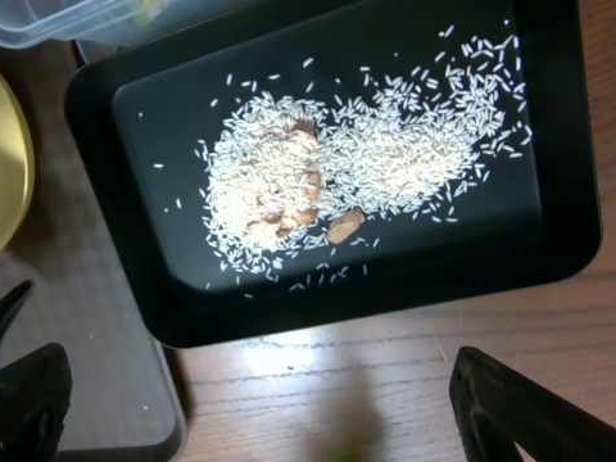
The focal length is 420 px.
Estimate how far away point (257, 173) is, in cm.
27.2
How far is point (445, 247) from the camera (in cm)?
26.9
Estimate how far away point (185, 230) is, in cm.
29.5
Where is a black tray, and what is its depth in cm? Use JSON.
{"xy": [525, 241], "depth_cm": 25.9}
